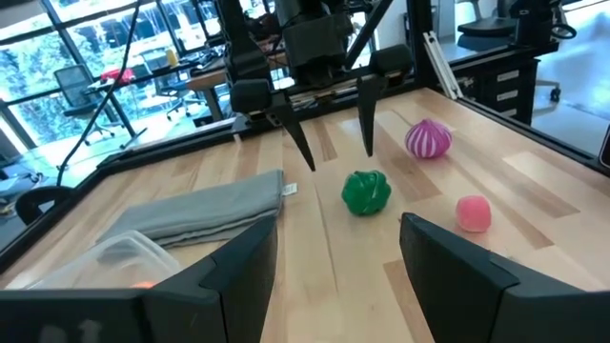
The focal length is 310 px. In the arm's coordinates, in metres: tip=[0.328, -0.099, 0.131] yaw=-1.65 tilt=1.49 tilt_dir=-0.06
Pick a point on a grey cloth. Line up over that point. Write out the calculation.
Grey cloth: at (208, 214)
Spot straight below the gripper: below the image
Error right in the image ≈ -0.170 m
Error up in the image ≈ 0.246 m
Image right, in the arm's axes = (cos(yaw), sin(yaw)) = (cos(-1.65), sin(-1.65)) = (-0.079, -0.997)
Image up, in the arm's axes = (-sin(yaw), cos(yaw)) = (0.997, -0.079)
Move = error right × image right + error up × image up = -0.170 × (-0.079, -0.997) + 0.246 × (0.997, -0.079) = (0.259, 0.150) m
Goal = tip + move = (0.328, -0.099) + (0.259, 0.150) = (0.587, 0.051) m
Distance to move = √(0.259² + 0.150²) = 0.299 m
Already lined up (within 0.02 m)? 0.299 ≥ 0.02, so no
